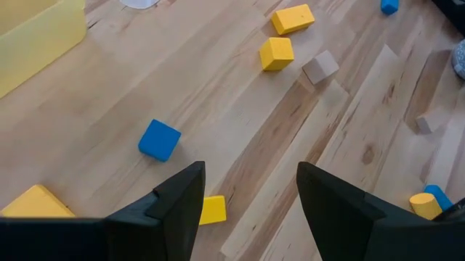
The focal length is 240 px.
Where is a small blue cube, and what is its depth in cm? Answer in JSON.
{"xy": [160, 138], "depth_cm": 21.8}
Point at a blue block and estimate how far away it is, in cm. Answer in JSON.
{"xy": [431, 188], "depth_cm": 35.3}
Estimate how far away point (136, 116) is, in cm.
24.2
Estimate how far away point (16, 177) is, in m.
0.20
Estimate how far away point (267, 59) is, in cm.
29.5
